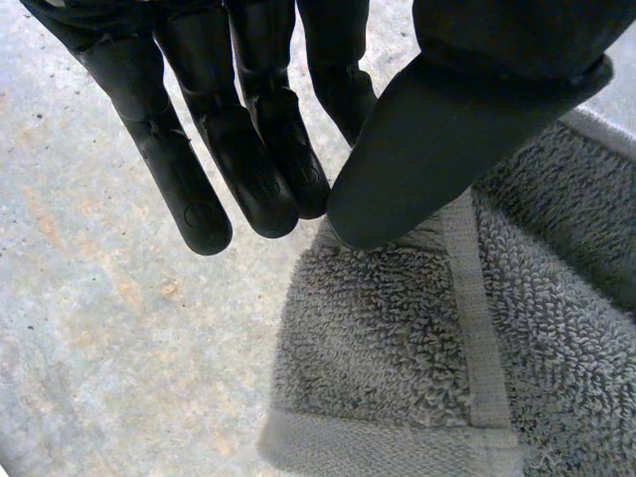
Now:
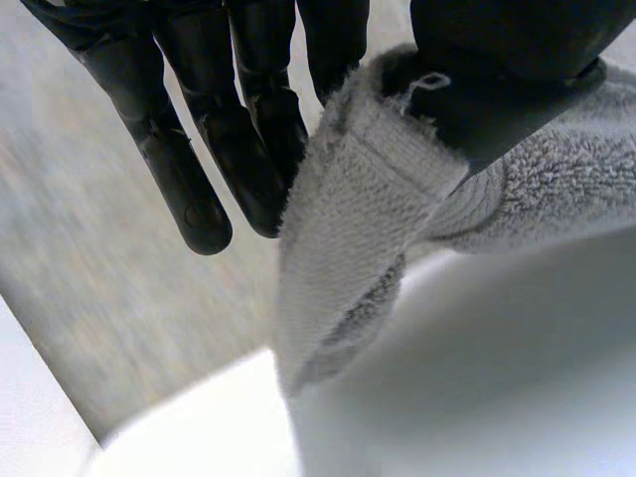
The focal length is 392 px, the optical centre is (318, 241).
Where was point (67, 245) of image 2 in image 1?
[93, 456]
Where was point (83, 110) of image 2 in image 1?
[101, 336]
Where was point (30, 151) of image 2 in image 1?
[58, 379]
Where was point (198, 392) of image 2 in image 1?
out of view
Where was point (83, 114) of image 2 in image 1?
[101, 340]
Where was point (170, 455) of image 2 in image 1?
out of view
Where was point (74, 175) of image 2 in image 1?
[96, 392]
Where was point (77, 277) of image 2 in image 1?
out of view
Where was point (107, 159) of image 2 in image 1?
[123, 373]
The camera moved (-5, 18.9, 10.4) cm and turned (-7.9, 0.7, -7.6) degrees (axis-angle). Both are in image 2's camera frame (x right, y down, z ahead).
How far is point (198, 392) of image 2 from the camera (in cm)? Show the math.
Same point in image 1: out of view, so can't triangulate
Estimated depth ~ 54.5 cm
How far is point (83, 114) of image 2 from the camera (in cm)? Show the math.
Same point in image 1: (101, 340)
Lens distortion: small
Without the rotation = (101, 340) rotated by (7.9, -0.7, 7.6) degrees = (92, 256)
Shift in y = 256 - 114 = 142 px
Pixels from centre = 256 - 241 = 15 px
Depth = (focal length * move down - pixels from centre * move ahead) / shift = (392 * 18.9 - 15 * 10.4) / 142 = (7408.8 - 156) / 142 = 7252.8 / 142 = 51.1 cm
